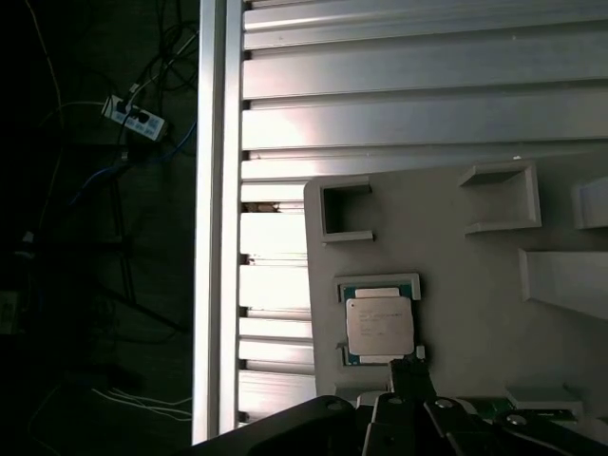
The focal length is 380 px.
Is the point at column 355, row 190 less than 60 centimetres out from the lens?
yes
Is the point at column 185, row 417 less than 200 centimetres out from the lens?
yes
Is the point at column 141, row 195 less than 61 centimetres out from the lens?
no
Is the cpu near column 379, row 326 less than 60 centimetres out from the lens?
yes
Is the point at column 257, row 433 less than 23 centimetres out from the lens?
yes
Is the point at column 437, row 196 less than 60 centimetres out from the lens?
yes
